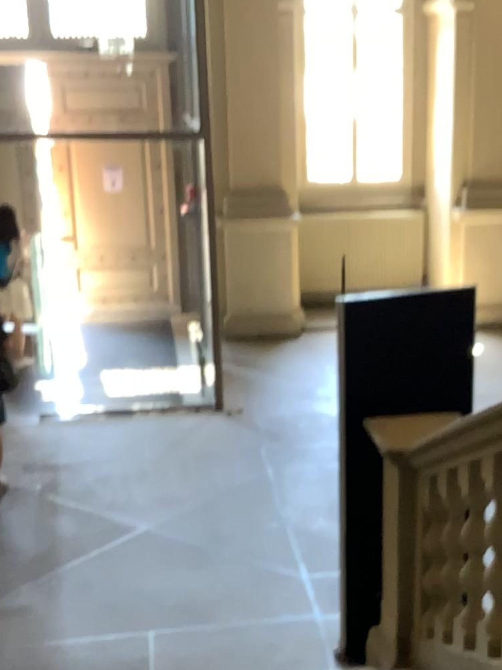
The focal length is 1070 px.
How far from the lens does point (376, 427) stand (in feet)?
15.0

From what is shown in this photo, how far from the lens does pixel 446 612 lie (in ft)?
13.6

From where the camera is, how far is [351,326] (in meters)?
4.92

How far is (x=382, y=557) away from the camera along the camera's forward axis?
478 cm
